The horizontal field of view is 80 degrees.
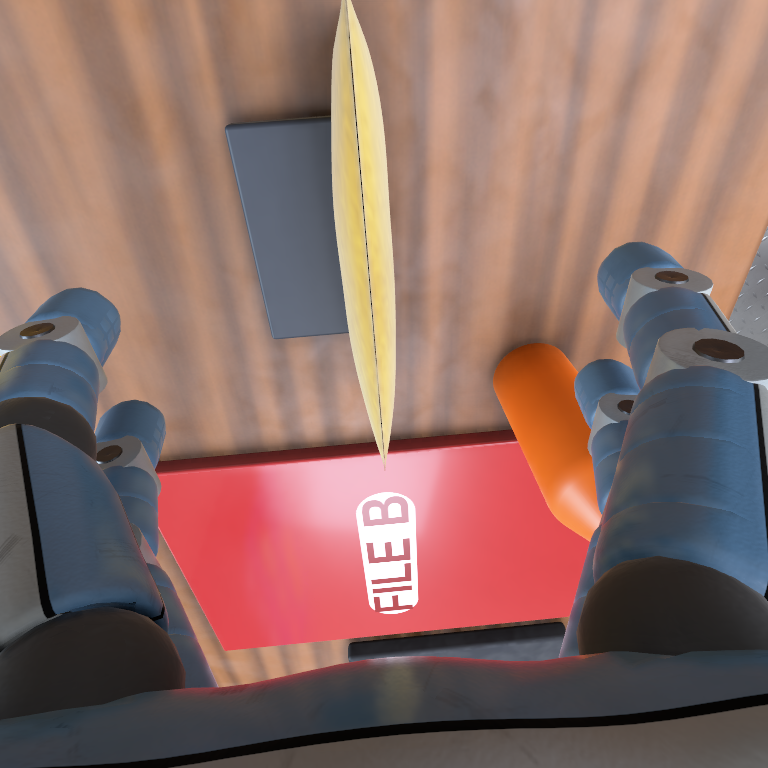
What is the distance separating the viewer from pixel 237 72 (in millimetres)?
256

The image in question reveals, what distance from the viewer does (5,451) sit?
63 millimetres

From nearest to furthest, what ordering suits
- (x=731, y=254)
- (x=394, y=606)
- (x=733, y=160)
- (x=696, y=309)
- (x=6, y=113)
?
(x=696, y=309)
(x=6, y=113)
(x=733, y=160)
(x=731, y=254)
(x=394, y=606)

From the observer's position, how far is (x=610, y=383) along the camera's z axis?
13.1 cm

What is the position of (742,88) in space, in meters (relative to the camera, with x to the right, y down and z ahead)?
(0.219, -0.181, 0.277)

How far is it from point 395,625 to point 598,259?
19.09 inches

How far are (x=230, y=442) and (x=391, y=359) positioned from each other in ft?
0.722

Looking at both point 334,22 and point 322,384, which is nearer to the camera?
point 334,22

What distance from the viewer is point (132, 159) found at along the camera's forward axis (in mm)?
277

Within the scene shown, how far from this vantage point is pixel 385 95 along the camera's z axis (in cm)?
26.7

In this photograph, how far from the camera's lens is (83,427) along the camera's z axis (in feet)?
0.258

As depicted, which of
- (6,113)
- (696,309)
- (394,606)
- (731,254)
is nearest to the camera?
(696,309)

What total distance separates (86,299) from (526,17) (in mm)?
274

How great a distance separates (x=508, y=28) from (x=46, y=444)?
11.93 inches

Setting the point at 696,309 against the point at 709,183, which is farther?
the point at 709,183

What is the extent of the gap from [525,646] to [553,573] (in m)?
0.157

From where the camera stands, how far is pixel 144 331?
13.45 inches

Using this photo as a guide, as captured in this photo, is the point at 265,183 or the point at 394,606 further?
the point at 394,606

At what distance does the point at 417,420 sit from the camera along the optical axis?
408 mm

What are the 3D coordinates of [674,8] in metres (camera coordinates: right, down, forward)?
(0.162, -0.209, 0.252)

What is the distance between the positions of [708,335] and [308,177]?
0.821ft

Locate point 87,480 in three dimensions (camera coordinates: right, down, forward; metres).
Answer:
(-0.041, 0.013, 0.063)

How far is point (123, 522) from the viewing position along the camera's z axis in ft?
0.199
